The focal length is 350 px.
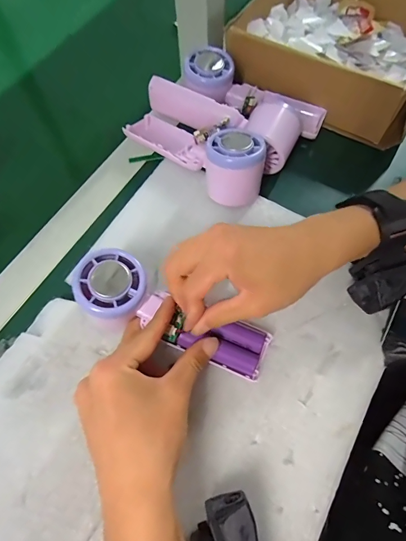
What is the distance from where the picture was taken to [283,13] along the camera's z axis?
1.496 feet

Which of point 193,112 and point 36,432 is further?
point 193,112

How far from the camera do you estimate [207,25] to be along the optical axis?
0.378 m

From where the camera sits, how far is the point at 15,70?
0.686 metres

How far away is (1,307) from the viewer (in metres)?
0.335

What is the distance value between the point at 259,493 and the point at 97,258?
0.214 meters

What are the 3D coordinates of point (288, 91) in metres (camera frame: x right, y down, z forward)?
(0.098, -0.205, 0.403)

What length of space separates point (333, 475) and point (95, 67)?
760mm

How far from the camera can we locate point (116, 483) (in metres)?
0.205

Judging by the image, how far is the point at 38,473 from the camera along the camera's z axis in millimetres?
263

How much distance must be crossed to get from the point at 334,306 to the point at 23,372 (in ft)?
0.913

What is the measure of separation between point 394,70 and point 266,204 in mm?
254

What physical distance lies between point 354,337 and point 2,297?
1.073ft

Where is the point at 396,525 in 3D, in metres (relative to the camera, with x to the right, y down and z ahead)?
(0.140, 0.184, 0.254)

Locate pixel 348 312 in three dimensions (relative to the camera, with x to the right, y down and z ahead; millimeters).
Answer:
(131, 38, 317)

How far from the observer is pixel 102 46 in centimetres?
65.8

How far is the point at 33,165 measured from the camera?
0.797m

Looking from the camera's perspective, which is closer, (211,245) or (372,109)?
(211,245)

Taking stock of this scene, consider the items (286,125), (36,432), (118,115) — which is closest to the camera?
(36,432)

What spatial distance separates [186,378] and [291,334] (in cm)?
10.8

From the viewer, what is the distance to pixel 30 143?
77.3 cm

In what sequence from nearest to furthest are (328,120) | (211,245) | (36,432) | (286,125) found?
(211,245) → (36,432) → (286,125) → (328,120)

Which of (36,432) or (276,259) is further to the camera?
(36,432)
